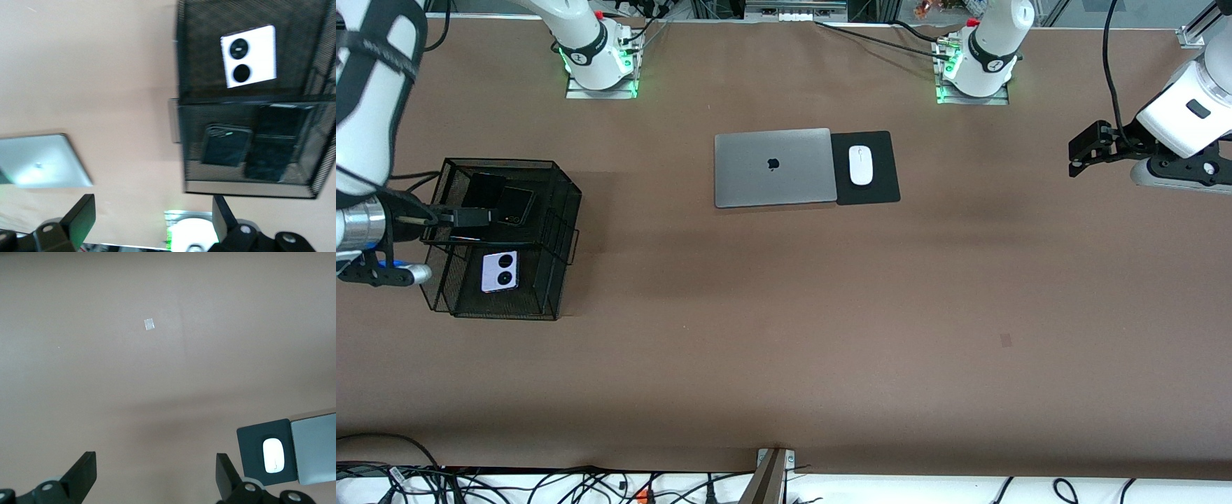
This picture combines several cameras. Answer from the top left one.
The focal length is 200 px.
Let me know the depth of the long black slab phone at (273, 146). (in meters) Format: JSON
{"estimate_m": 0.336}

farther from camera: the small folded black phone at (226, 145) than the closed silver laptop at (45, 160)? Format: JSON
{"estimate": false}

Can you tell how far the lilac phone at (249, 55) is from the camera? (in meters) Format: JSON
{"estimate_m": 0.313}

